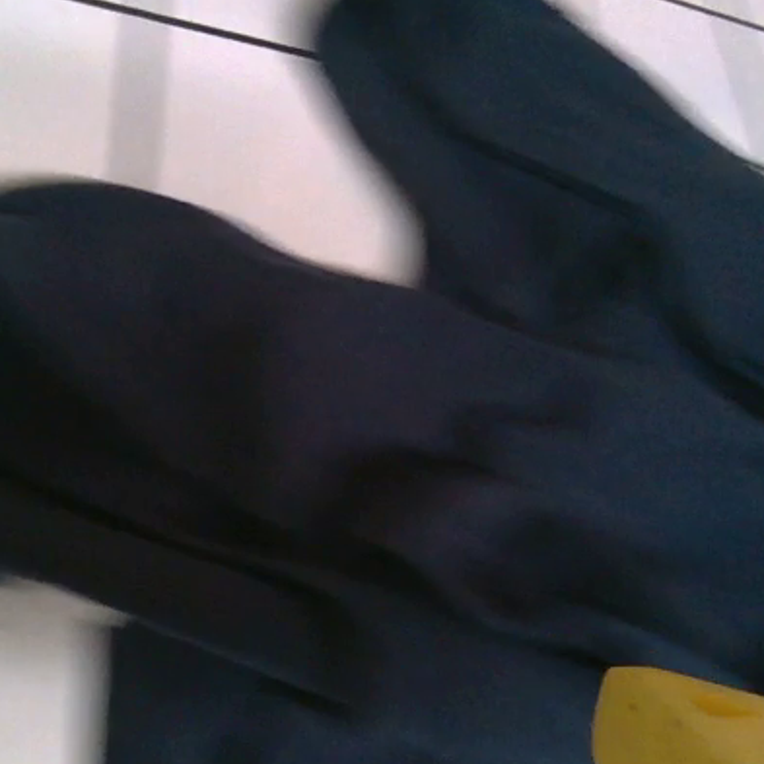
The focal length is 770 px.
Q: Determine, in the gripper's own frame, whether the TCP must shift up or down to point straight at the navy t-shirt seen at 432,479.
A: down
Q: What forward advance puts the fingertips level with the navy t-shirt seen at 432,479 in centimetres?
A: approx. 13.4cm
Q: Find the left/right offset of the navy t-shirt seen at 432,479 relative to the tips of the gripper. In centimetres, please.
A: 4.6cm right
